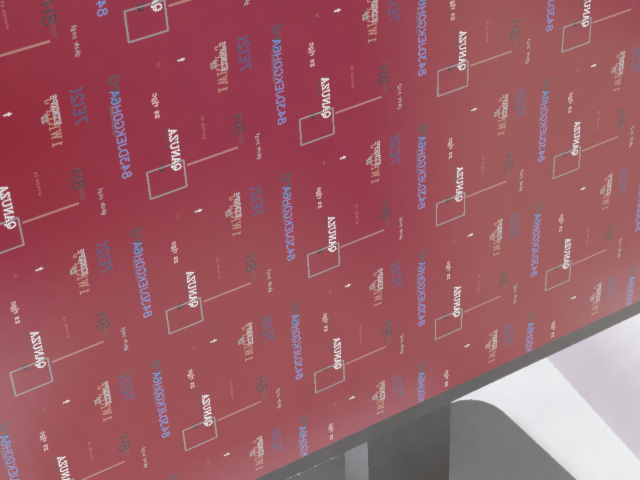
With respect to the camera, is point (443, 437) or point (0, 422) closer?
point (0, 422)

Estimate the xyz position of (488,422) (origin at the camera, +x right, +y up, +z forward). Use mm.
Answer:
(108, -117, 870)

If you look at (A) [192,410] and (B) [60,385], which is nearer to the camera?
(B) [60,385]

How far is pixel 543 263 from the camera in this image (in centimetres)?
72.2

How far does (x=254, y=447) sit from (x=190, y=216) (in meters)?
0.15

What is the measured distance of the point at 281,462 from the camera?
0.69m

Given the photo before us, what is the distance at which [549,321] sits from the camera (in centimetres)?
75.0

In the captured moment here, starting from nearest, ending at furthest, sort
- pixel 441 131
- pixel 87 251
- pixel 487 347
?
pixel 87 251
pixel 441 131
pixel 487 347

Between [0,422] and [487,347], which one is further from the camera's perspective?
[487,347]

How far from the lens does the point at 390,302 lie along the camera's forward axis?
67.3 cm

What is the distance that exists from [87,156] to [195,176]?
0.05 meters

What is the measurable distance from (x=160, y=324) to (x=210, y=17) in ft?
0.47

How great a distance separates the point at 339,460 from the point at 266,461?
17.2 centimetres

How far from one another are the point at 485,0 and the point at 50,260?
0.22 m

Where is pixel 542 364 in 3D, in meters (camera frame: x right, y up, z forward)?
(0.152, -0.085, 0.928)

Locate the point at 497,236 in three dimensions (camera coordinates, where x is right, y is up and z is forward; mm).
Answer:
(90, 2, 691)

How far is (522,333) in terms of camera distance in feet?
2.44

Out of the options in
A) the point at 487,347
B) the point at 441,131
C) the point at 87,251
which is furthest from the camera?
the point at 487,347

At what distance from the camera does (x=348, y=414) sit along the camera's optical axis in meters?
0.70

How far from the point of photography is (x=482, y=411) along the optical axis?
87.8cm

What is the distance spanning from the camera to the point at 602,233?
28.99 inches

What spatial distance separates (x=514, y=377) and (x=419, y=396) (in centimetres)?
21.2

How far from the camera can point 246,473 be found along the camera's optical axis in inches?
26.72
